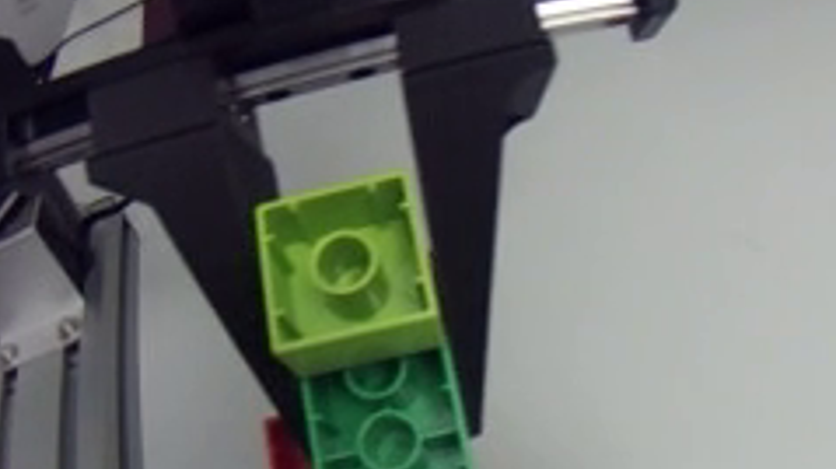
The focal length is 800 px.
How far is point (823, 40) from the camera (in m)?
0.49
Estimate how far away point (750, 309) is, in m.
0.35
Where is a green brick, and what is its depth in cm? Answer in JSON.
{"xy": [355, 313], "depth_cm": 15.2}
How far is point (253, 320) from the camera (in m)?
0.16
